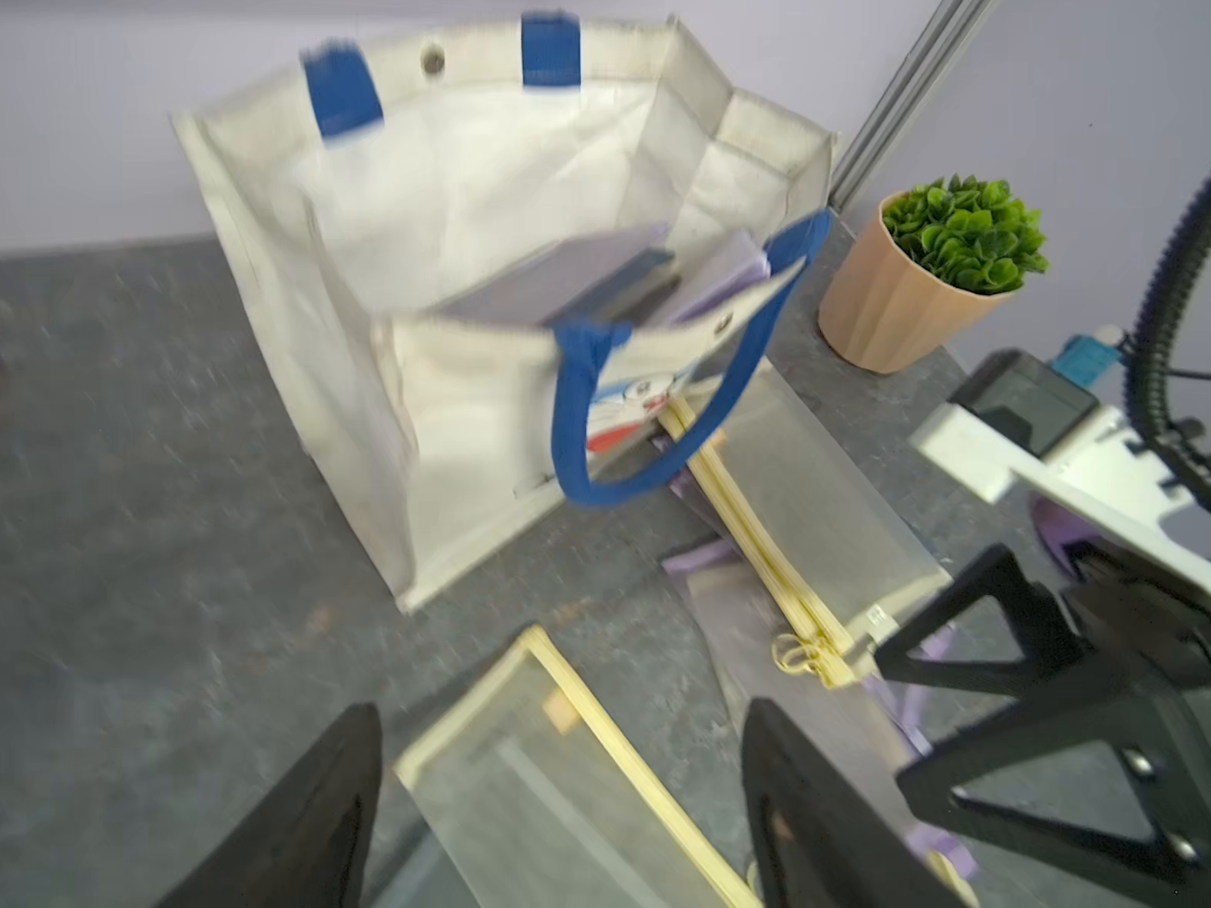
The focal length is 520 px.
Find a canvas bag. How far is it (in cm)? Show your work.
Position in the image: (426, 154)
Edges: (271, 374), (805, 119)
Apparent size = √((805 - 271)² + (374 - 119)²) = 592 px
True size ≈ 34.5 cm
Distance = focal length × true size / apparent size = 520 × 34.5 / 592 = 30.3 cm
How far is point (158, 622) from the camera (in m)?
0.323
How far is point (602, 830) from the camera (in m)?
0.308
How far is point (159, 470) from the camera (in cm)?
36.9
